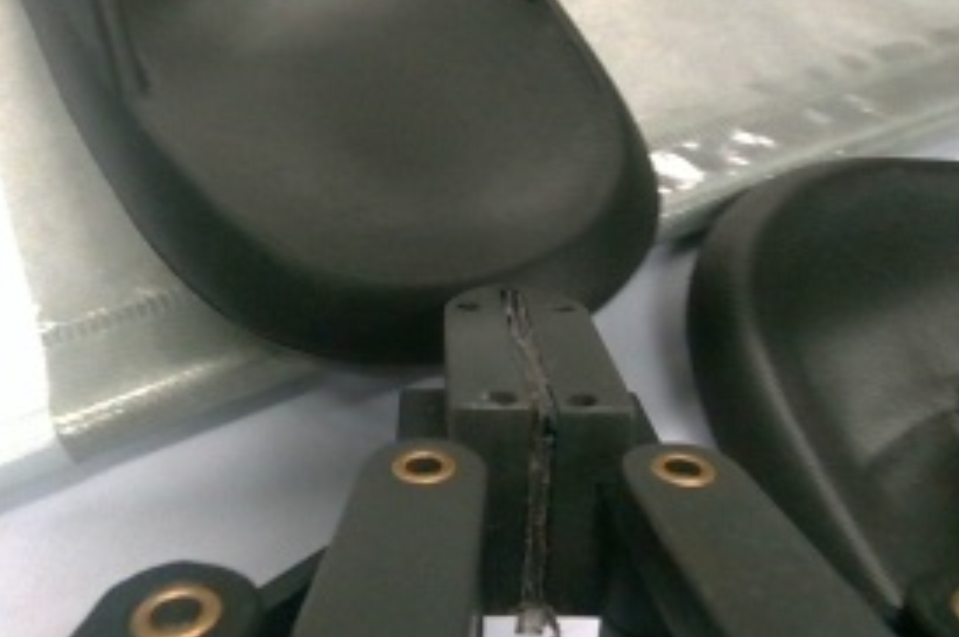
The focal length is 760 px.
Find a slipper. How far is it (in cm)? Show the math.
Position in the image: (362, 138)
Edges: (96, 157), (645, 157)
Apparent size = 645 - 96 = 549 px
Physical size: about 9.3 cm
Distance = focal length * physical size / apparent size = 760 * 9.3 / 549 = 12.9 cm
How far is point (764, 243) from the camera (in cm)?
13.3
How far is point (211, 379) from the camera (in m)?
0.13
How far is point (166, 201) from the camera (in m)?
0.12
